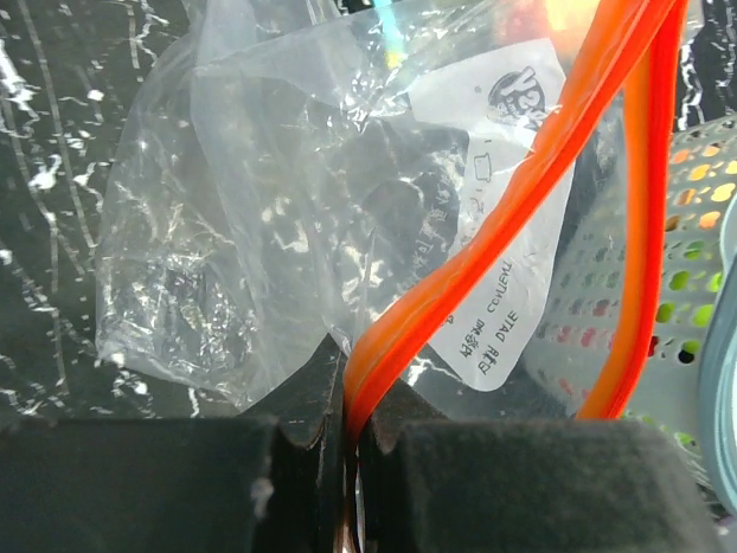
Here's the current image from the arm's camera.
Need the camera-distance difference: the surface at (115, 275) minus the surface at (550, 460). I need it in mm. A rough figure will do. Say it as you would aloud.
two hundred thirty-five millimetres
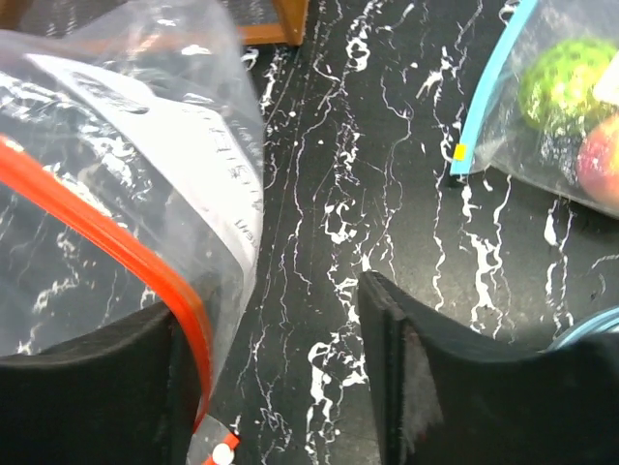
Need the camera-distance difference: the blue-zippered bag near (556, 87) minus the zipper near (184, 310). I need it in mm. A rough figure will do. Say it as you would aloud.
one hundred eighty-three millimetres
